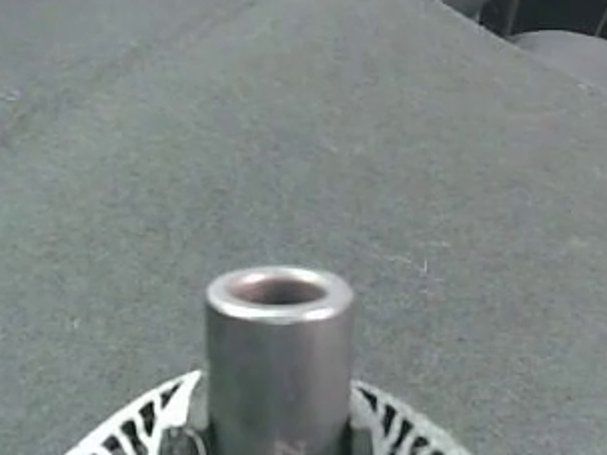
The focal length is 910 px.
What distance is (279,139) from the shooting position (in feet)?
1.297

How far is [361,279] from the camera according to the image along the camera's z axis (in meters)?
0.341

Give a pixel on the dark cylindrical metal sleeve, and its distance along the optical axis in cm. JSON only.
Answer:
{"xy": [279, 411], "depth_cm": 11.4}

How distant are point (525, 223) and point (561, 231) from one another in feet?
0.052

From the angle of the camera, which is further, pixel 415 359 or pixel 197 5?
pixel 197 5

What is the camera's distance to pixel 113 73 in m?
0.409

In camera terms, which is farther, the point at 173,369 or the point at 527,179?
the point at 527,179

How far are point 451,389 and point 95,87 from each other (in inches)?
8.03

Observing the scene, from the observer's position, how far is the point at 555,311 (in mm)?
346

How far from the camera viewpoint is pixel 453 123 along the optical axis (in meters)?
0.427

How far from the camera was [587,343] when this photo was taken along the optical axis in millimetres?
337

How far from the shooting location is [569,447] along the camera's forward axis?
0.300m

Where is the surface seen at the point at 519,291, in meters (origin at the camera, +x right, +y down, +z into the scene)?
(0.084, 0.025, 0.351)

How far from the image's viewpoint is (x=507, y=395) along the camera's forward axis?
0.311 metres

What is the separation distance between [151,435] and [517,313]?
250mm

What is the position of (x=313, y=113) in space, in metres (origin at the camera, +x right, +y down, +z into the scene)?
(0.005, -0.052, 0.414)

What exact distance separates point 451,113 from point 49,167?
18.9 centimetres
